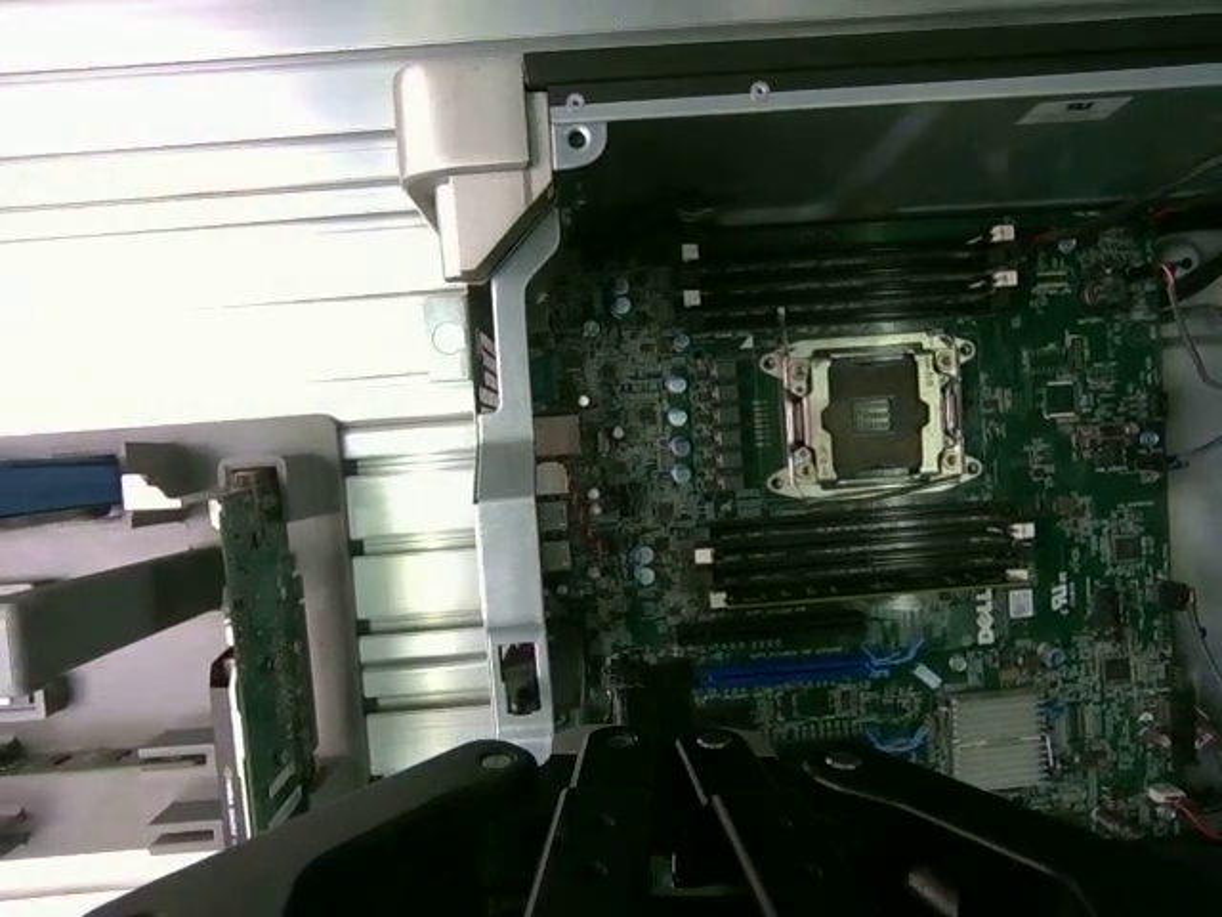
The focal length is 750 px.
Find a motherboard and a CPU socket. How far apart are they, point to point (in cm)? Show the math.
Motherboard: at (850, 472), depth ~ 35.2 cm
CPU socket: at (871, 402), depth ~ 35.2 cm
Difference across the image ~ 3.4 cm
Depth difference = 35.2 - 35.2 = 0.0 cm
Distance = sqrt(difference across the image**2 + depth difference**2) = sqrt(3.4**2 + 0.0**2) = 3.4 cm
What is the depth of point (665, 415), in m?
0.353
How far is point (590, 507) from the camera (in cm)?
34.6
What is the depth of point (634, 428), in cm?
35.3
